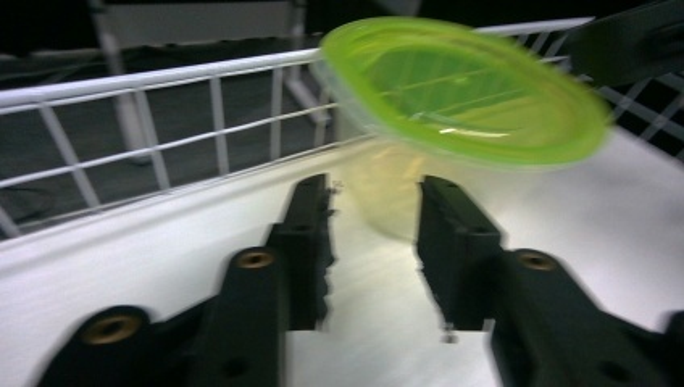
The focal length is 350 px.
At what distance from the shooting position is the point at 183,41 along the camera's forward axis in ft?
4.676

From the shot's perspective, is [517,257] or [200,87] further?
[200,87]

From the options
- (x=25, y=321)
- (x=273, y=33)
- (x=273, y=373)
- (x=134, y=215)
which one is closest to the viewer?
(x=273, y=373)

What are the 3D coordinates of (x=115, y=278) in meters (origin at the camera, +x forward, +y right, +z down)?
(0.120, -0.079, 0.029)

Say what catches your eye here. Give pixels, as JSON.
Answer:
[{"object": "tub", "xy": [470, 89]}]

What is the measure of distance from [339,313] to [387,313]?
0.019 metres

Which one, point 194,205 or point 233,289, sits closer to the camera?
point 233,289

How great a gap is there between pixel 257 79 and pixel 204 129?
1.633 ft

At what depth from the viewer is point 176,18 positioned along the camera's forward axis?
4.444 feet

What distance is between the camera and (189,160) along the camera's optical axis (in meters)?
1.341

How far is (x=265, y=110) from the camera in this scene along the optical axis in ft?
5.447

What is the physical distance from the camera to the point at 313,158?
175 mm

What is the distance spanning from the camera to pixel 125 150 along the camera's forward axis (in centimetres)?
131.2

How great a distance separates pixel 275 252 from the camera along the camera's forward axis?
7.3 centimetres

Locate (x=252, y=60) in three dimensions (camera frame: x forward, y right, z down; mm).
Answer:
(134, -34, -51)

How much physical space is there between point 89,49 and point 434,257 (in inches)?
78.06

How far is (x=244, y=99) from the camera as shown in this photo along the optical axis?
5.538 ft

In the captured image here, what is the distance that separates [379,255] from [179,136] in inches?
57.72
